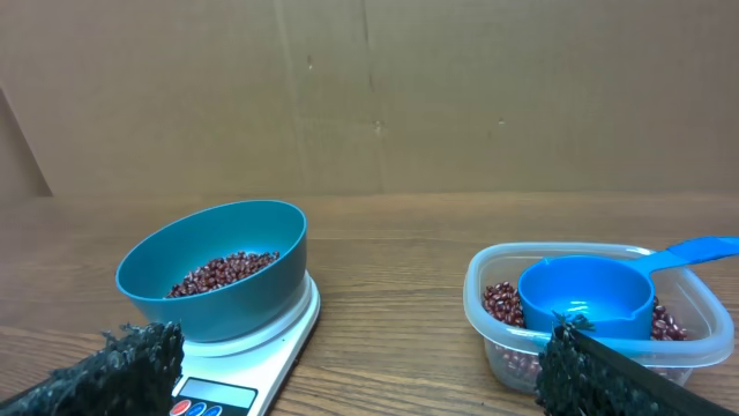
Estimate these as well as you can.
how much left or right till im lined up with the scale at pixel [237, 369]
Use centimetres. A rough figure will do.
left 11
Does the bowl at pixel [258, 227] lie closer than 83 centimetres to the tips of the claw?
yes
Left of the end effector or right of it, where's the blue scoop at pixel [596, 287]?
right
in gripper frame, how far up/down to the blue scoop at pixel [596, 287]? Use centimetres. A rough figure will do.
down 11
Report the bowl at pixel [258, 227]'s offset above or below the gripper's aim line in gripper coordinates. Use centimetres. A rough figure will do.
down 12
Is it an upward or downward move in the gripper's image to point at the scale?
down
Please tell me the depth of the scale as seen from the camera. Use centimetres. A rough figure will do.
31
